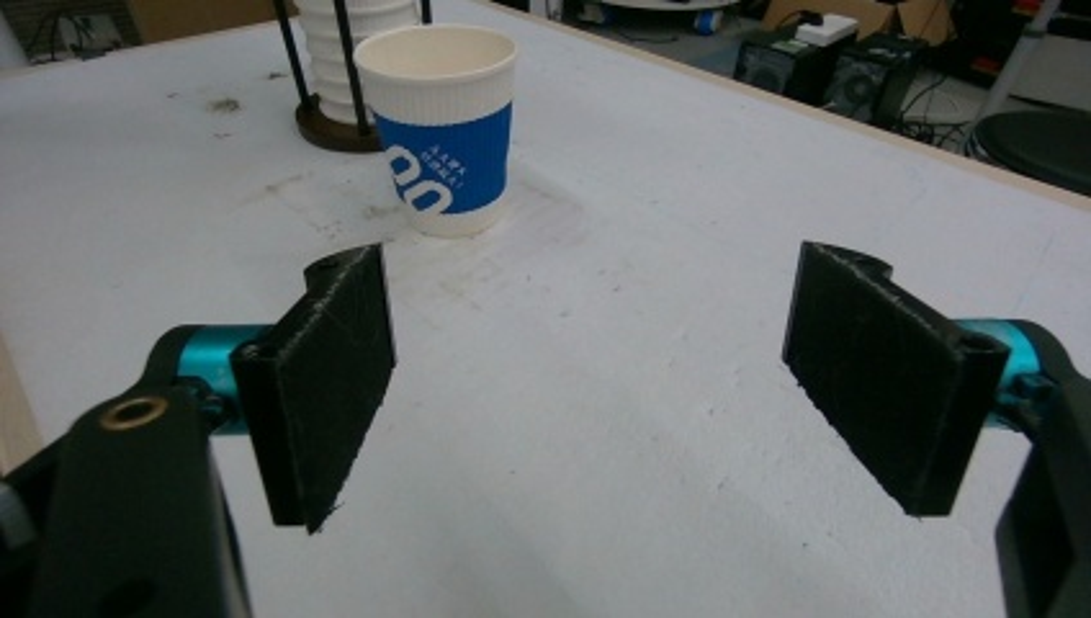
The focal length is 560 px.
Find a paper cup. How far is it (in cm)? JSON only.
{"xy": [456, 186], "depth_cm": 28.5}
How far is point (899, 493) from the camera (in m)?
0.079
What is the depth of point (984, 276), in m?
0.296
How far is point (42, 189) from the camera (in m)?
0.339
